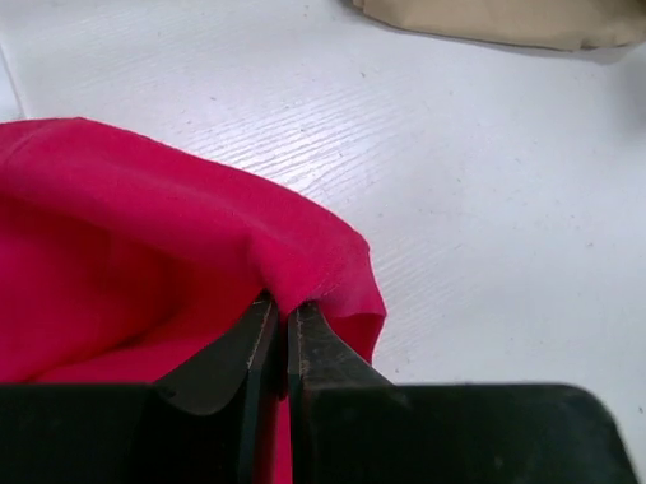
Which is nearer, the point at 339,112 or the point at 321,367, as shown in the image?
the point at 321,367

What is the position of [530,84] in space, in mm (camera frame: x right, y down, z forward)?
(150, -114, 365)

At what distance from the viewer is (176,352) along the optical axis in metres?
0.226

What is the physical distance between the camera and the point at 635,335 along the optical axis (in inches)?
13.27

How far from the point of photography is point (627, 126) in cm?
38.0

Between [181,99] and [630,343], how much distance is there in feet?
1.073

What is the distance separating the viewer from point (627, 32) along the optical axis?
38.6 cm

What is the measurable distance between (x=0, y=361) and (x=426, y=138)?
0.268 metres

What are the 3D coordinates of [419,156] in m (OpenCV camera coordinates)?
(0.062, -0.056, 0.326)

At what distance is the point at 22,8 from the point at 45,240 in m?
0.163

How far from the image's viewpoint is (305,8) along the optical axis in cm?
33.0

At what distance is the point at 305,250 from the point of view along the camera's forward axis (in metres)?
0.149

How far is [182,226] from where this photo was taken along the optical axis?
0.521 ft

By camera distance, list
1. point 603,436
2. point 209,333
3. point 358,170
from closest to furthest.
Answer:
1. point 603,436
2. point 209,333
3. point 358,170

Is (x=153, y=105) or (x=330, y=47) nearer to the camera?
(x=153, y=105)

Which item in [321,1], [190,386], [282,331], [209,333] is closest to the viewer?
[190,386]

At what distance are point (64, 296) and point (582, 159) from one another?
0.344m

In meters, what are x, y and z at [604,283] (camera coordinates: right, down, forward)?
(0.190, 0.028, 0.341)

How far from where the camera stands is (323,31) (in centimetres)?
33.0

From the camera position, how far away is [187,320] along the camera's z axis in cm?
22.8

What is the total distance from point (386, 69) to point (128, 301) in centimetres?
22.5

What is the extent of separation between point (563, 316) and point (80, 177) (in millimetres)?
294

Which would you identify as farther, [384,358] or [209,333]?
[384,358]
